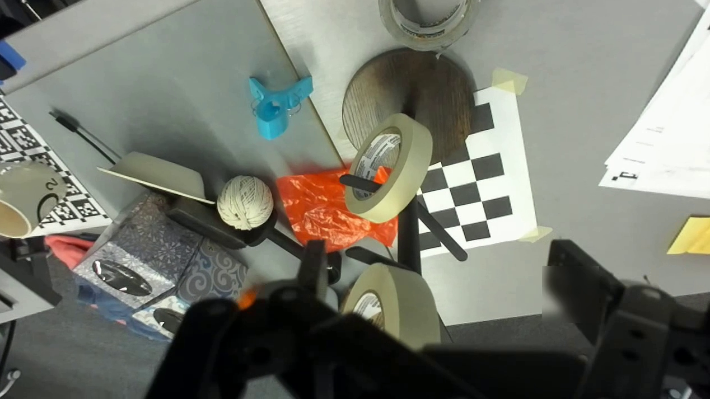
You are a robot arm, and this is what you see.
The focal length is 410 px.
Prompt: Pixel <166, 17> or pixel <453, 243>, which one's closer?
Response: pixel <453, 243>

Prompt: Pixel <48, 359> or pixel <442, 353>, which one's closer?
Response: pixel <442, 353>

Prompt: Pixel <116, 179> or pixel <568, 165>, which one's closer?
Response: pixel <568, 165>

Prompt: Along the viewing direction, how far away is pixel <214, 65>? Roughly is fine.
Response: roughly 53 centimetres

